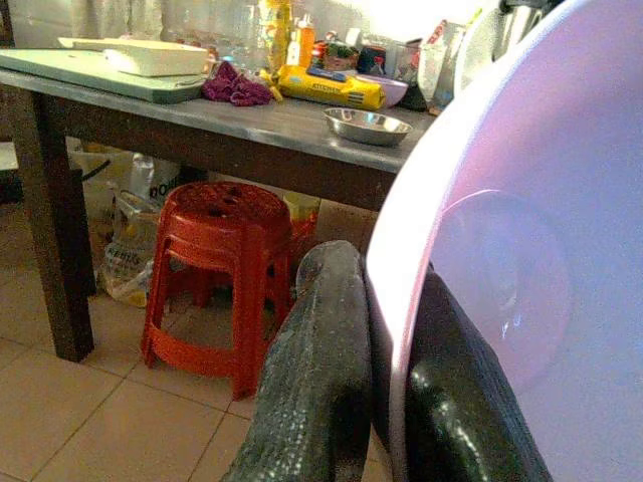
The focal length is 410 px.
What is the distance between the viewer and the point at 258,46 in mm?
1175

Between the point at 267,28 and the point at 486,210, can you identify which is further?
the point at 267,28

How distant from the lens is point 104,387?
1003 mm

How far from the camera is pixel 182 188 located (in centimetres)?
98.8

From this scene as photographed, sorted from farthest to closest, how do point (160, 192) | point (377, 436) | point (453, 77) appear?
point (160, 192), point (453, 77), point (377, 436)

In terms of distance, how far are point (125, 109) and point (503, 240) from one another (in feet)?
2.259

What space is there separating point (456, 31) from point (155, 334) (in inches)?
43.70

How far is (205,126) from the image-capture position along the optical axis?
64.1cm

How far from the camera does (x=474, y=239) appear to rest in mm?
125

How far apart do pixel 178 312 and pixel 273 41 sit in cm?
84.8

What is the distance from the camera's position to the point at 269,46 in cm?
115.1

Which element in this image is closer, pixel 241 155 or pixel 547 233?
pixel 547 233

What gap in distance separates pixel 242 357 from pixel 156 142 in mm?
554

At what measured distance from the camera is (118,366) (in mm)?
1066

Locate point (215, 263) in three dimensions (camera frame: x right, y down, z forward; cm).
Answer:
(-23.0, 6.3, 89.1)

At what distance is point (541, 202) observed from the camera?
128 mm

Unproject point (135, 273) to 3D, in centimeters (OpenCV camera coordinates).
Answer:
(-56.4, 11.8, 123.5)

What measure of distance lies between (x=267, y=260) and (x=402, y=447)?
0.873 metres

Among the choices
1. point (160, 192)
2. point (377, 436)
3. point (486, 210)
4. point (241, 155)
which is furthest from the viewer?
point (160, 192)

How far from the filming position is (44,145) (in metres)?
0.784

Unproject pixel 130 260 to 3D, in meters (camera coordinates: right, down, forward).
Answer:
(-0.578, 0.078, 1.231)

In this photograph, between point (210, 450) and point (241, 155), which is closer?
point (241, 155)

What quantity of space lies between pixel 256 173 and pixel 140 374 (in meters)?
0.704
